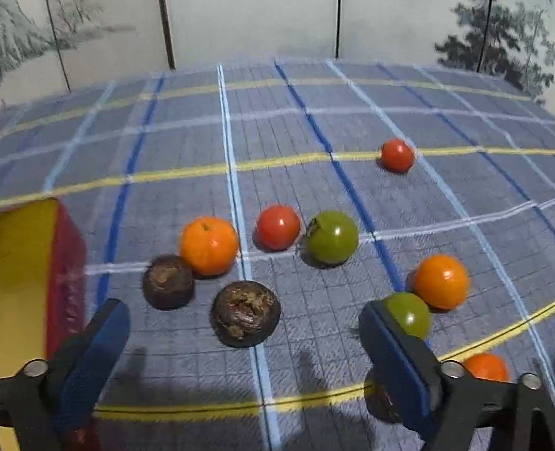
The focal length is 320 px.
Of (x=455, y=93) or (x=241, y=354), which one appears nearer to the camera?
(x=241, y=354)

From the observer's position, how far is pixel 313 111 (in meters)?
0.394

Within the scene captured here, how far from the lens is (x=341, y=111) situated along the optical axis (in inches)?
15.70

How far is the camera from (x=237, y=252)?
0.706ft

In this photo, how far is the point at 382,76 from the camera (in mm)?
515

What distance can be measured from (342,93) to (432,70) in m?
0.314

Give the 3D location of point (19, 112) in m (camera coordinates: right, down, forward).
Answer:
(-0.520, -0.230, 0.455)

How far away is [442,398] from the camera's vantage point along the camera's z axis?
65 mm

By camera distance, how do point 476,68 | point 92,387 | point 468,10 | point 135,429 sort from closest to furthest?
1. point 92,387
2. point 135,429
3. point 468,10
4. point 476,68

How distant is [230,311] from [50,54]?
1.222 meters

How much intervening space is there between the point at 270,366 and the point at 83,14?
3.643 ft

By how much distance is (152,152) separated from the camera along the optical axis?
12.83 inches

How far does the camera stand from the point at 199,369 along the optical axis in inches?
6.63

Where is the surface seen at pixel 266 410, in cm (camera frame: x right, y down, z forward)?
(-0.3, 10.2, 15.3)

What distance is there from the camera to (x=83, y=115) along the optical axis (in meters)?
0.409

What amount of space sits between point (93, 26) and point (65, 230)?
942mm

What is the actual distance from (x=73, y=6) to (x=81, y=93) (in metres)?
0.574

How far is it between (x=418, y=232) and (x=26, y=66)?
1.341 m

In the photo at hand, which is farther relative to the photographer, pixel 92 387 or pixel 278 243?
pixel 278 243

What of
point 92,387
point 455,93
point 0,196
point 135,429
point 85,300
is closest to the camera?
point 92,387

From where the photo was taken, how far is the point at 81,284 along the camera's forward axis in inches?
7.73

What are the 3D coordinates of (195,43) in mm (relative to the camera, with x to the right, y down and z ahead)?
(-222, -519, 772)

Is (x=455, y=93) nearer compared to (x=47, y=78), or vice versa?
(x=455, y=93)
